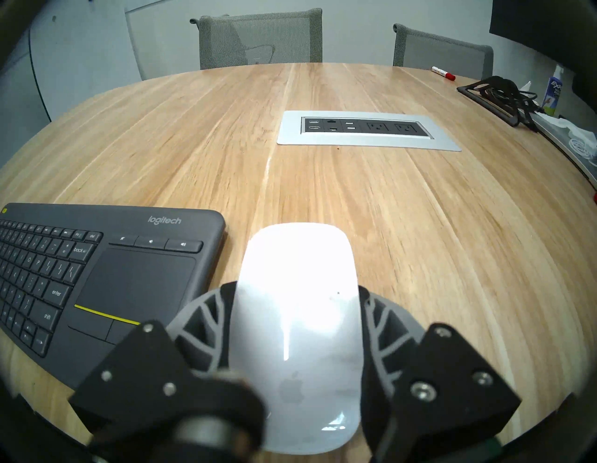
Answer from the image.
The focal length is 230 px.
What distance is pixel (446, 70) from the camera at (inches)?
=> I'd estimate 29.5 in.
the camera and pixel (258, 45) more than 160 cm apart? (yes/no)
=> no
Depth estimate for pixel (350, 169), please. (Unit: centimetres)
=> I'd say 24.3 cm.
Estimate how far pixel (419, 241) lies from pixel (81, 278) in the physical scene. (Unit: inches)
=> I'd say 9.8 in.
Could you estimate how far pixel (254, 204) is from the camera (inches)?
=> 8.1 in, roughly.
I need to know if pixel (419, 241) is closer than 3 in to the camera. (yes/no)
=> no
